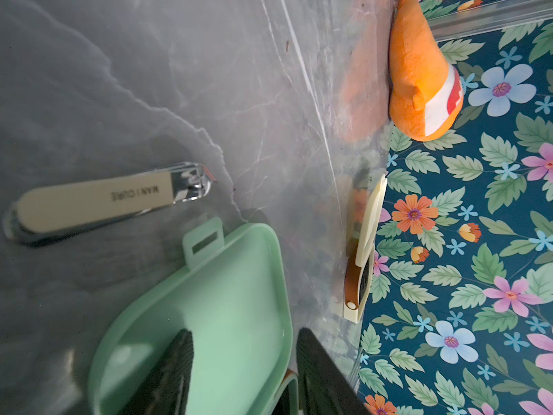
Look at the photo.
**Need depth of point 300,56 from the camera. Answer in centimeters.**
15.4 cm

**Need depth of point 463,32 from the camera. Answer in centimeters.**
53.2 cm

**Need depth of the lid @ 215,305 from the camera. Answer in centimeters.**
11.1 cm

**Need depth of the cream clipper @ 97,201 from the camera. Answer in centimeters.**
6.2 cm

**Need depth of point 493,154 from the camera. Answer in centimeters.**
53.5 cm

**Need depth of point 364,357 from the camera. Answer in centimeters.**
67.2 cm

